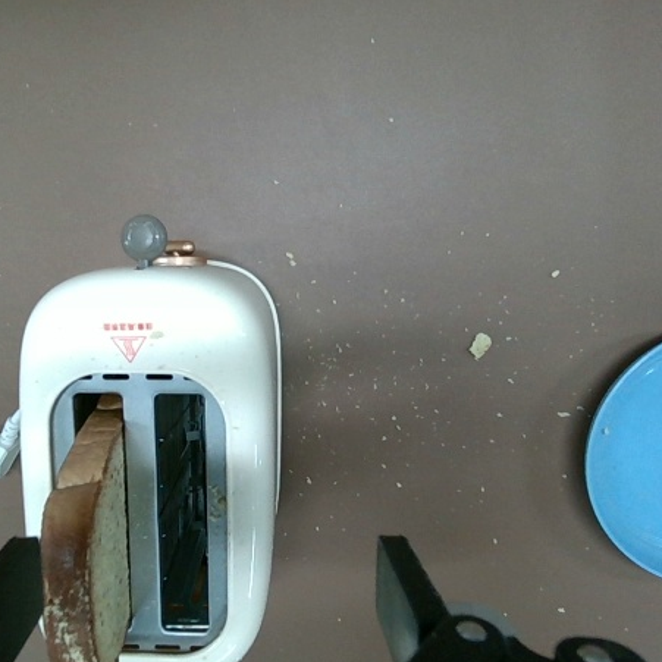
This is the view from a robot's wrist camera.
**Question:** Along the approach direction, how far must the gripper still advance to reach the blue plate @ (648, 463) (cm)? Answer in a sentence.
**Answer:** The axial distance from the jaws to the blue plate @ (648, 463) is 25.9 cm.

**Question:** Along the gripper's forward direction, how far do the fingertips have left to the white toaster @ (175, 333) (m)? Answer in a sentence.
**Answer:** Moving straight along its axis, the tool tip reaches the level of the white toaster @ (175, 333) after 0.116 m.

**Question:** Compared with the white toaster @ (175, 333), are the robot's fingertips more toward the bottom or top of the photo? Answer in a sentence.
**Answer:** The robot's fingertips are nearer the bottom of the photo than the white toaster @ (175, 333).

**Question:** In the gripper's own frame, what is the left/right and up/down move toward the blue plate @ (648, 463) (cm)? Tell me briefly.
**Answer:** You'd move 31.4 cm to the right and 5.9 cm down.

